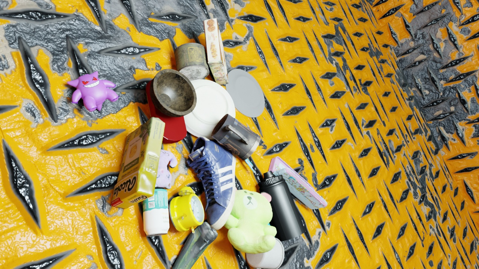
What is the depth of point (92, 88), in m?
0.729
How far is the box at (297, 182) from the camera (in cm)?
112.0
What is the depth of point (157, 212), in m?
0.734
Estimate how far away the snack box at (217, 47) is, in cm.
103.0
